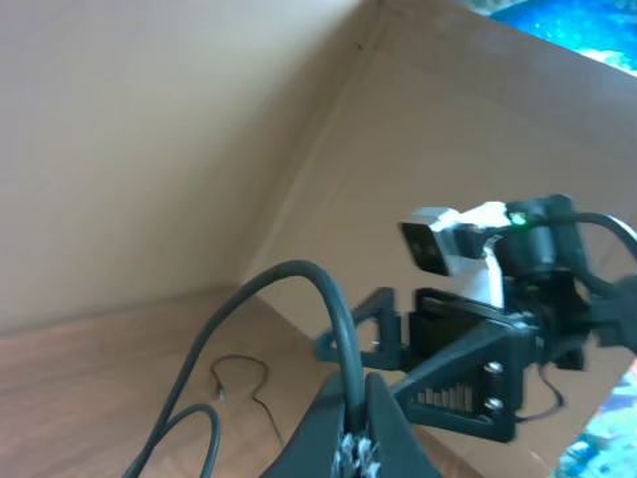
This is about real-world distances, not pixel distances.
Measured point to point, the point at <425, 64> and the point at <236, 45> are 39.6 centimeters apart.
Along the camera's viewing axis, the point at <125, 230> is 72.9 centimeters out.
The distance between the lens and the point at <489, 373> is 23.7 centimeters.
